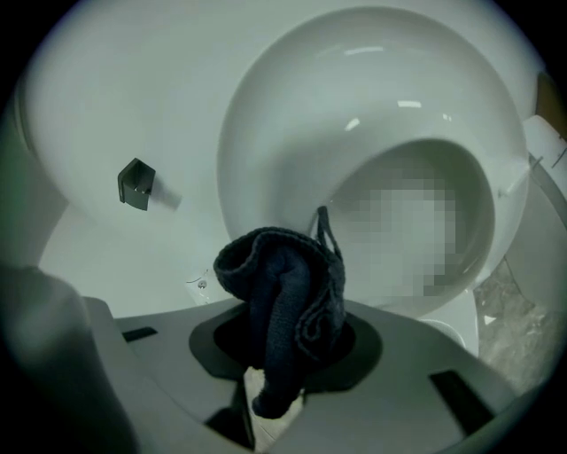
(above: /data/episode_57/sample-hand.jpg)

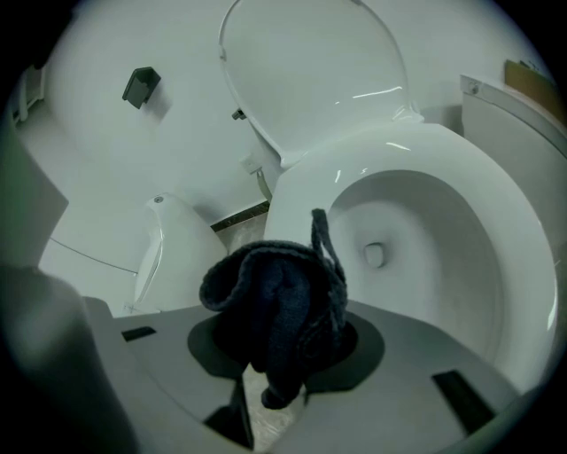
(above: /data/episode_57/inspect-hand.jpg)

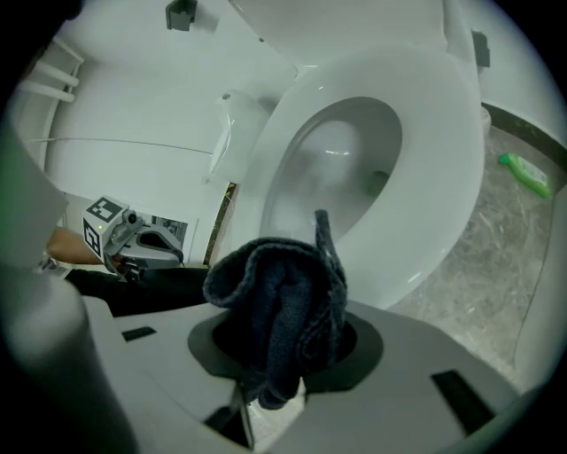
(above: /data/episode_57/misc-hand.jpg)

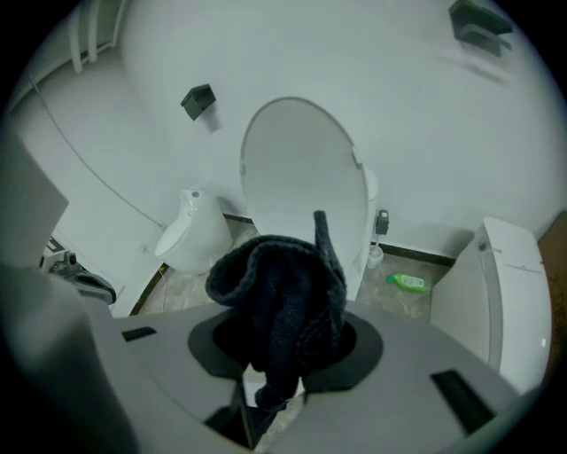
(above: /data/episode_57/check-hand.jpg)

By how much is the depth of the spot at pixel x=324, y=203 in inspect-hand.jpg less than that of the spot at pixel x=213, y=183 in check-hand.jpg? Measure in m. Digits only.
0.864
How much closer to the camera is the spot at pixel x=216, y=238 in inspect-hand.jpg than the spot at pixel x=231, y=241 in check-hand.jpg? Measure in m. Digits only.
0.353
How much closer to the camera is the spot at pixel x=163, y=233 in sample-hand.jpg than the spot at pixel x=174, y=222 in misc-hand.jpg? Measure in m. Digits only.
0.784
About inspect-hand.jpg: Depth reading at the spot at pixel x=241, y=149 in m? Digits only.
0.605
